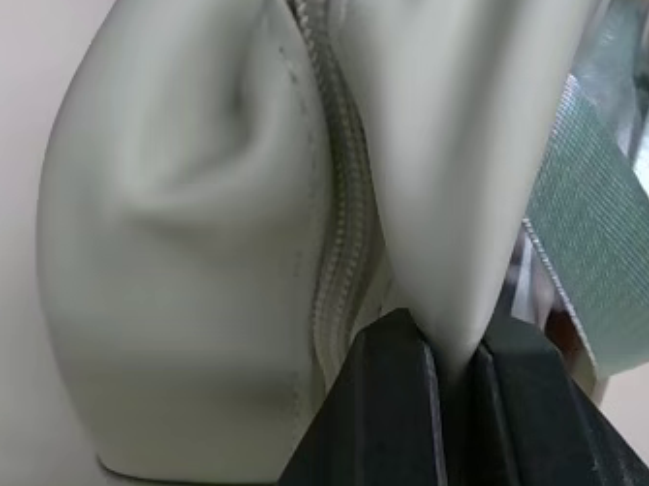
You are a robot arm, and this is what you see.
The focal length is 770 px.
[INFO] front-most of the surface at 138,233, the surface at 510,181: The surface at 510,181.
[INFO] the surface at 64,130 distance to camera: 0.115 metres.
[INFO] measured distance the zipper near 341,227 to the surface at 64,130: 0.045 metres.
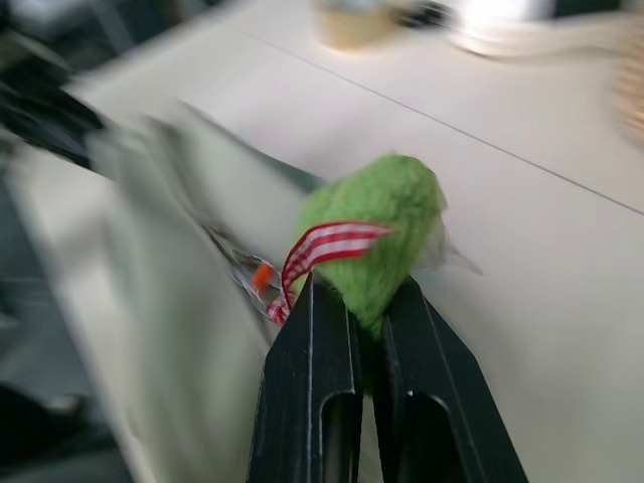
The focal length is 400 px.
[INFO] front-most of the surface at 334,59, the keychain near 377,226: The keychain near 377,226.
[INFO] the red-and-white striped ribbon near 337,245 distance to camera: 0.072 metres.
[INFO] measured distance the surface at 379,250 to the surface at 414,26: 0.562 metres.
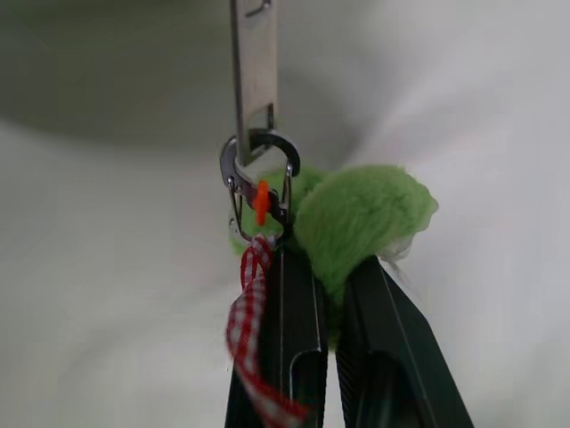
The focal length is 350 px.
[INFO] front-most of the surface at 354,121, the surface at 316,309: The surface at 316,309.
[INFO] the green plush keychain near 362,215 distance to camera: 0.071 metres.
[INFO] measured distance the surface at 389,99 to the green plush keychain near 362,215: 0.080 metres.
